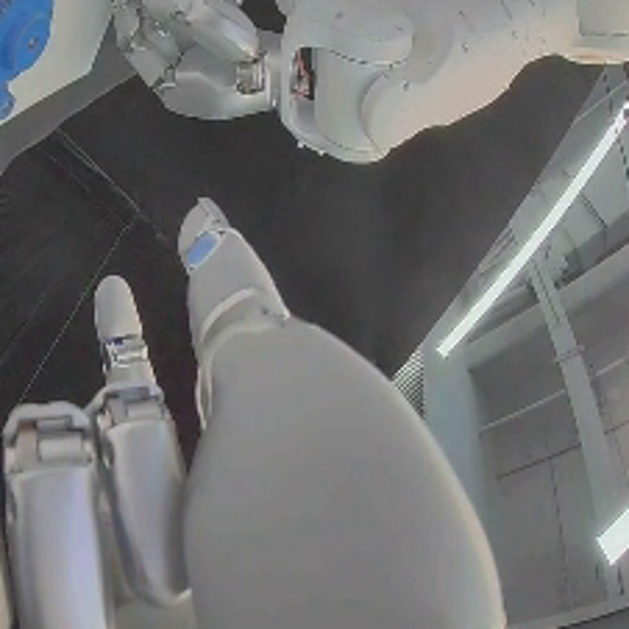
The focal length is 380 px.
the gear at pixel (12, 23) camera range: 148 mm.
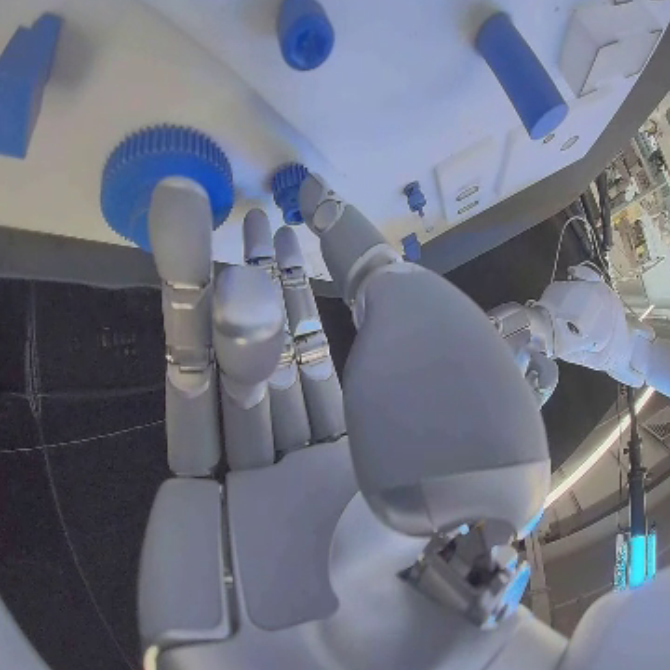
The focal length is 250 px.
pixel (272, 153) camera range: 101 mm.
